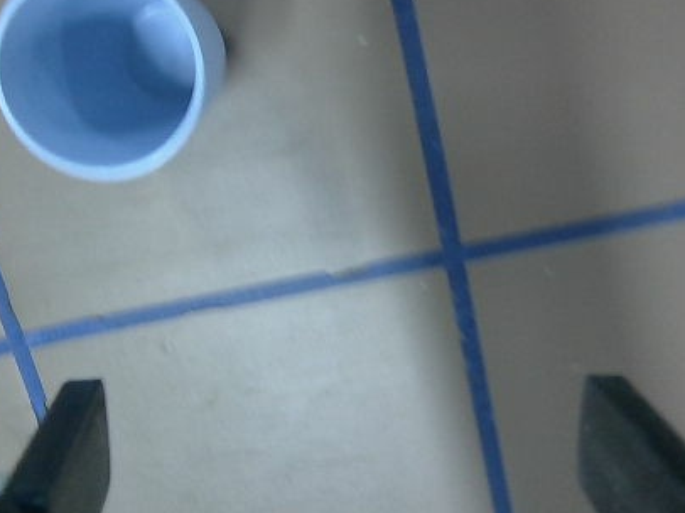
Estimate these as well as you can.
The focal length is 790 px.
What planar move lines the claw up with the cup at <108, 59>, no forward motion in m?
left 0.101 metres and up 0.059 metres
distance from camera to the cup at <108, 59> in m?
0.375 metres
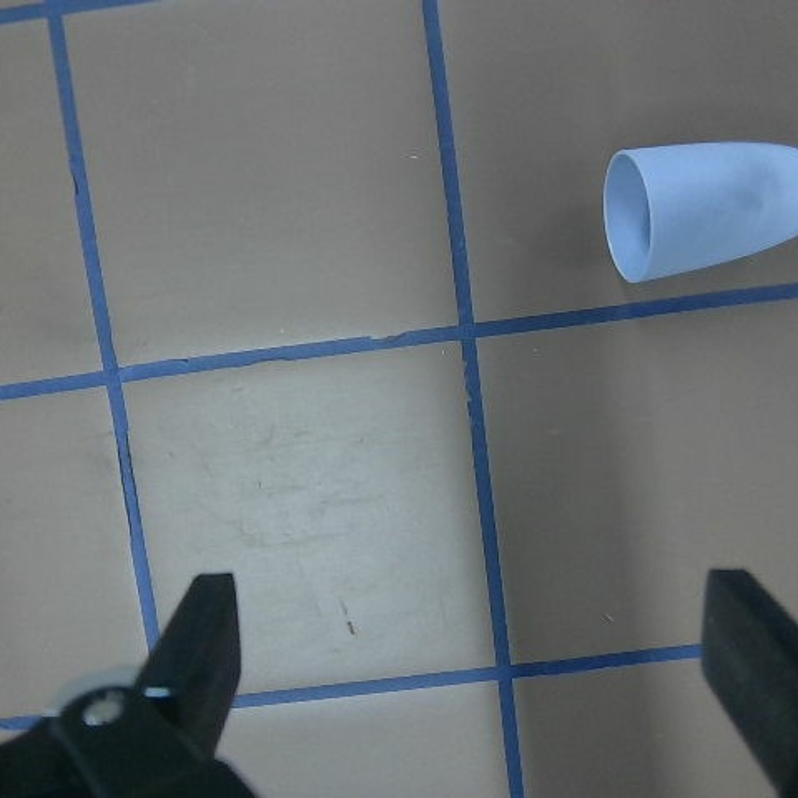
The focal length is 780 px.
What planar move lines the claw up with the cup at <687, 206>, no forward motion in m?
right 0.132 metres and up 0.085 metres
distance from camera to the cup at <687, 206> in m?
0.426 metres
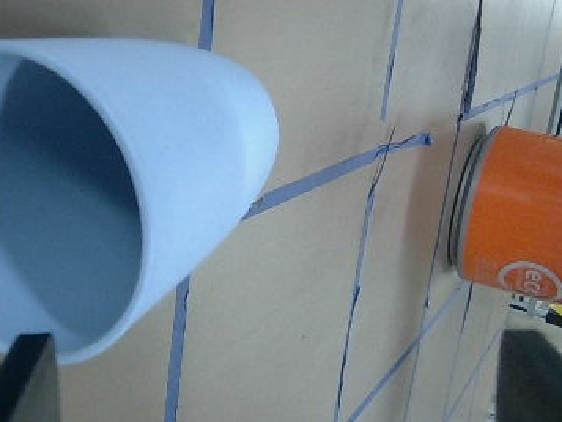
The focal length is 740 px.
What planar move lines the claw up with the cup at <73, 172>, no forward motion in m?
left 0.062 metres and up 0.018 metres
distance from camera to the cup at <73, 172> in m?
0.238 metres
